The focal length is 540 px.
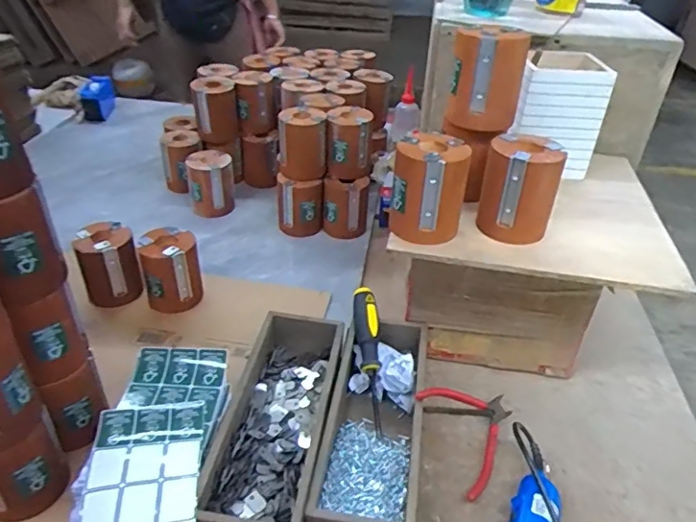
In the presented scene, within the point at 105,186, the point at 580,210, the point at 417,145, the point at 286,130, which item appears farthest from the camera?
the point at 105,186

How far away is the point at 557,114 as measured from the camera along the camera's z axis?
0.697 m

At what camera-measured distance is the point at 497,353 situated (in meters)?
0.706

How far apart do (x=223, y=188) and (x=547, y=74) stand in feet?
1.917

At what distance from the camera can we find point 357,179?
3.034 ft

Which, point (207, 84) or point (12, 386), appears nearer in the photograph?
point (12, 386)

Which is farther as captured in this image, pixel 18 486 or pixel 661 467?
pixel 661 467

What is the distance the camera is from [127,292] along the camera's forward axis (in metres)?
0.797

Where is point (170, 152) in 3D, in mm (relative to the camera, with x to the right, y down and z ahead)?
(-342, -209, 1031)

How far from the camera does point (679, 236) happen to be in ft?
7.207

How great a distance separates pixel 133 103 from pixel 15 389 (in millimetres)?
1148

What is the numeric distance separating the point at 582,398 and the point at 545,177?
30.8cm

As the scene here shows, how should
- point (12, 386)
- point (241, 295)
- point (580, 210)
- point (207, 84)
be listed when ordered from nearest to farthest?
point (12, 386) < point (580, 210) < point (241, 295) < point (207, 84)

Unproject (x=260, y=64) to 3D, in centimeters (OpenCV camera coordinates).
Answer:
(-18.5, -41.6, 113.6)

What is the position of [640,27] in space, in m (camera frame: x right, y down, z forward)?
(0.432, -0.345, 0.792)

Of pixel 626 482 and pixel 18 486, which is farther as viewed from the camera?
pixel 626 482

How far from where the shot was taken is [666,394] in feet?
2.257

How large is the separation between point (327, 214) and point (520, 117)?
0.371 meters

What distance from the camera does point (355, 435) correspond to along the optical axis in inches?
23.78

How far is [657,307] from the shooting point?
1831mm

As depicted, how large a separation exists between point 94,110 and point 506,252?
1201 millimetres

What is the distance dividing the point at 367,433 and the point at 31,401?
34.0 cm

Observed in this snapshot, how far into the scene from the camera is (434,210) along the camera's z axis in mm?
571
